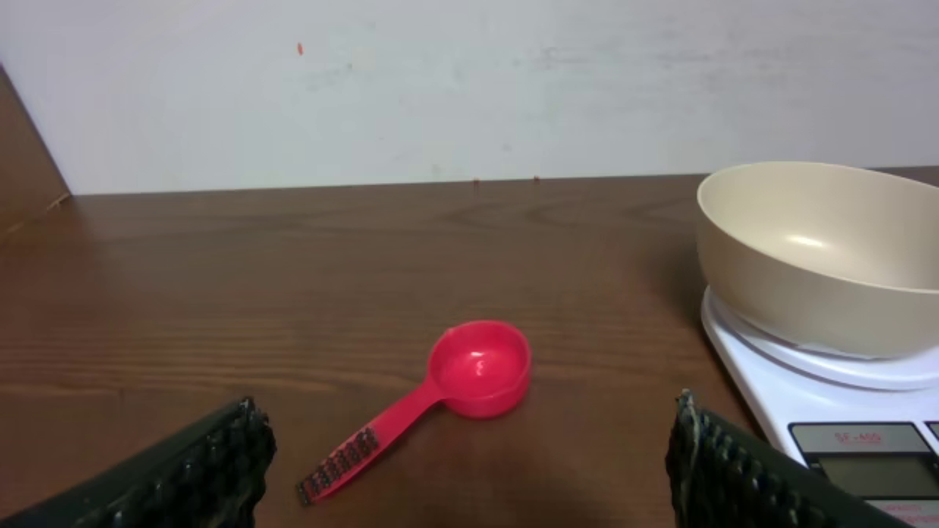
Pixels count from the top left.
[INFO] gripper advance needed to reach the scale at (845, 411): 5.0 in
[INFO] gripper advance needed to reach the red scoop at (480, 354): 7.5 in
[INFO] gripper advance needed to reach the bowl at (819, 232): 10.2 in
[INFO] fingertip-to-red scoop at (480, 354) lateral offset: right by 0.2 in
